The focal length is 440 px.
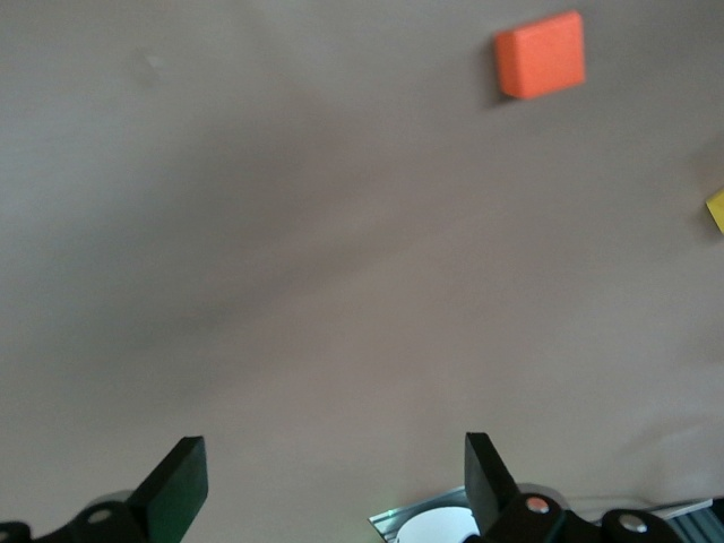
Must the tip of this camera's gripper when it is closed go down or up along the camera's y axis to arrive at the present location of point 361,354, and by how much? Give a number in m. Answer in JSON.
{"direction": "down", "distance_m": 0.029}

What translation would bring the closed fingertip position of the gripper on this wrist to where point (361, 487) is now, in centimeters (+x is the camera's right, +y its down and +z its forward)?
(0.4, 23.8, 45.8)

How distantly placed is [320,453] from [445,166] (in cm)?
40.3

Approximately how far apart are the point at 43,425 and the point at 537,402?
2.022 ft

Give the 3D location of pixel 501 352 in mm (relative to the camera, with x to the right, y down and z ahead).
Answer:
(163, 91, 525)

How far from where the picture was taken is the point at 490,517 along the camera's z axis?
0.12 m

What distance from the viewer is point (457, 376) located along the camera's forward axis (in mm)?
537

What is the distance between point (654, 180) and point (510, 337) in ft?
0.72

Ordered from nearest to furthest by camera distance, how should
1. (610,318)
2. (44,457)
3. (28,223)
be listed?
(28,223) → (610,318) → (44,457)

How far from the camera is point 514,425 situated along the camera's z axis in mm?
589

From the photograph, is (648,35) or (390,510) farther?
(390,510)

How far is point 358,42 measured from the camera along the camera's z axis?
35.5cm

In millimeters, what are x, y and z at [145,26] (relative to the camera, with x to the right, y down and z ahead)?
(-171, -194, 337)

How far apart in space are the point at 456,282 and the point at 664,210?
0.23 metres

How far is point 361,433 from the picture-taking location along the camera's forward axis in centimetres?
57.2

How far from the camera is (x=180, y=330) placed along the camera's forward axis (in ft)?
1.56

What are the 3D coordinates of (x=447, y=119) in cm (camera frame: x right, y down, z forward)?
(7.3, -14.0, 39.0)

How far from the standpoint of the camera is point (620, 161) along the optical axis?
0.42 metres

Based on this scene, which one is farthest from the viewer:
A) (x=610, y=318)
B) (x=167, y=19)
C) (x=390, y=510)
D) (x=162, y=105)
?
(x=390, y=510)

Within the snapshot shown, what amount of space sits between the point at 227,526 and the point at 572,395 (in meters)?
0.53

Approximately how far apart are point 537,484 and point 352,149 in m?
0.57

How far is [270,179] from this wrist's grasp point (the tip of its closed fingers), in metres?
0.29

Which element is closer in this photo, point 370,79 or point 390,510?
point 370,79

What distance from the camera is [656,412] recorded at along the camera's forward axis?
60.1 centimetres

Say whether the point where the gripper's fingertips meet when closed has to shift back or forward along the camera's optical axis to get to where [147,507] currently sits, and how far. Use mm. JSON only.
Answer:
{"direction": "back", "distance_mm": 52}

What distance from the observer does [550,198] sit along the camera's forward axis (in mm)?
435
